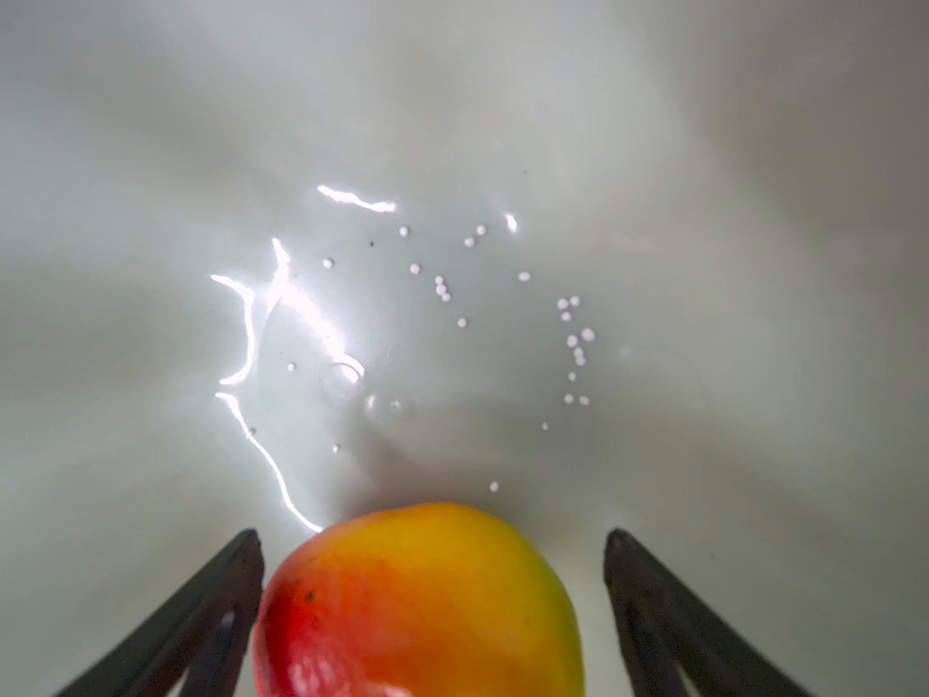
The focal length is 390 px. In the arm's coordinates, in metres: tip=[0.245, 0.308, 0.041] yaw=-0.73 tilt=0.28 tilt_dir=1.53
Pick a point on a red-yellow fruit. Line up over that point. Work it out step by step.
Red-yellow fruit: pixel (418, 603)
Spot straight below the gripper: (424, 553)
Error right in the image ≈ 0.002 m
Error up in the image ≈ 0.003 m
Image right, in the arm's axes = (cos(yaw), sin(yaw)) = (cos(-0.73), sin(-0.73)) = (0.745, -0.667)
Image up, in the arm's axes = (-sin(yaw), cos(yaw)) = (0.667, 0.745)
Move = error right × image right + error up × image up = 0.002 × (0.745, -0.667) + 0.003 × (0.667, 0.745) = (0.003, 0.001) m
New position = tip + move = (0.245, 0.308) + (0.003, 0.001) = (0.248, 0.309) m
Distance to move = √(0.003² + 0.001²) = 0.003 m
Lined up before moving (within 0.02 m)? 0.003 < 0.02, so yes
